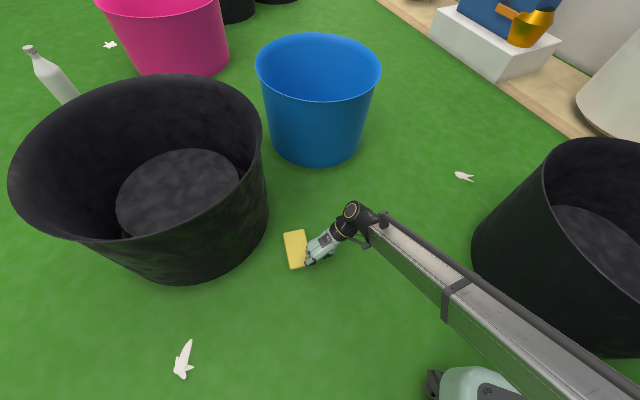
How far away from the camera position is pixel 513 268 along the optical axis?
739 millimetres

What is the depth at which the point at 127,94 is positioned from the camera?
0.806 metres

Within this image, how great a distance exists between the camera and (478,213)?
1.056 metres

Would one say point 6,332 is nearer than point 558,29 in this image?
Yes

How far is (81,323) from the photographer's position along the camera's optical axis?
773 millimetres

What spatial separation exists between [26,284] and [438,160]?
5.140ft

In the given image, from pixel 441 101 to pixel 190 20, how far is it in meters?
1.316

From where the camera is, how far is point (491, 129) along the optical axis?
52.94 inches

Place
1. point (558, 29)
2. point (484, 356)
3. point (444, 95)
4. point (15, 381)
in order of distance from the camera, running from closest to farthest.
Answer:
point (484, 356) < point (15, 381) < point (444, 95) < point (558, 29)

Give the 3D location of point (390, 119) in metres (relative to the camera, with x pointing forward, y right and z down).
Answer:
(1.349, 0.359, -0.410)

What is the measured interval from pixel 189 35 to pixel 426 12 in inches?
71.29

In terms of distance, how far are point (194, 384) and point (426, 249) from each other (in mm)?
697

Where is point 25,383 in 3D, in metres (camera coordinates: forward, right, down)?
(0.690, -0.767, 0.478)

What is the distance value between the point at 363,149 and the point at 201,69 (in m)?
0.965

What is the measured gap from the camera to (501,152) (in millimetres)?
1255

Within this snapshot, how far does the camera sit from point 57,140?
704 millimetres

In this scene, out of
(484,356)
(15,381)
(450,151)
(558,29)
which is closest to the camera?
(484,356)

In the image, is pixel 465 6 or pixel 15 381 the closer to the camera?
pixel 15 381

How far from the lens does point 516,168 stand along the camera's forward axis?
1.202 m

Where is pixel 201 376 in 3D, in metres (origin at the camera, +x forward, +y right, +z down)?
(0.717, -0.321, 0.477)

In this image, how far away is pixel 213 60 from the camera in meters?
1.426

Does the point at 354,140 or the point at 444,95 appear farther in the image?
the point at 444,95

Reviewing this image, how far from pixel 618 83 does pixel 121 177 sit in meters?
2.135
